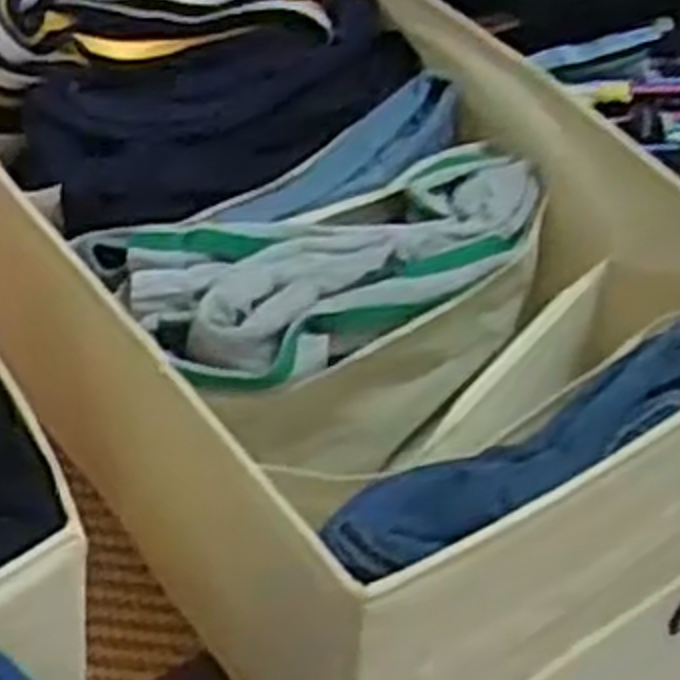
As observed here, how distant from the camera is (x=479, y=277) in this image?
0.620 metres

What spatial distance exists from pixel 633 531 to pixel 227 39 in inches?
13.67

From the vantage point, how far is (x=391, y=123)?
0.695 metres

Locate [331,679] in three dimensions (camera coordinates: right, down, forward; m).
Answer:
(-0.003, 0.133, 0.508)

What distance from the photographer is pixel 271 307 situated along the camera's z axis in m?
0.567

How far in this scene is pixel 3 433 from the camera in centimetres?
47.7

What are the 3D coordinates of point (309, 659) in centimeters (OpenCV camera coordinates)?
(-1.2, 12.9, 52.3)

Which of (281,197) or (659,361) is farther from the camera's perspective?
(281,197)

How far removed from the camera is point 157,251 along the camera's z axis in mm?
588

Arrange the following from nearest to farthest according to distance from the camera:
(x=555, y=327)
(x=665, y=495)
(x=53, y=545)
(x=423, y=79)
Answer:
(x=53, y=545) → (x=665, y=495) → (x=555, y=327) → (x=423, y=79)

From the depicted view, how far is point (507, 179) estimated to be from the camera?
66.5 cm

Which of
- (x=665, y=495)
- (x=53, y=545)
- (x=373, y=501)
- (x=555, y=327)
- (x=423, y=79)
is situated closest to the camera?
(x=53, y=545)

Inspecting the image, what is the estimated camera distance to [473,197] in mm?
657

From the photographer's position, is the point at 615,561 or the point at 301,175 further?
the point at 301,175

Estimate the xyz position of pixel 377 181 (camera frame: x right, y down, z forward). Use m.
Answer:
(0.018, -0.080, 0.677)

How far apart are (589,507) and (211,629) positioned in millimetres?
211

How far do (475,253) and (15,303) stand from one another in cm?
24.8

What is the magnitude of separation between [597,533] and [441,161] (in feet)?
0.769

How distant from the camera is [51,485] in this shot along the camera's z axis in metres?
0.466

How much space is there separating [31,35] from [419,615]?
37.0 centimetres

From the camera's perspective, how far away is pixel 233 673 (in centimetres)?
60.7

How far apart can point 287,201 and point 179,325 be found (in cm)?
11.4

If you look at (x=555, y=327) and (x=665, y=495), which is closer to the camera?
(x=665, y=495)
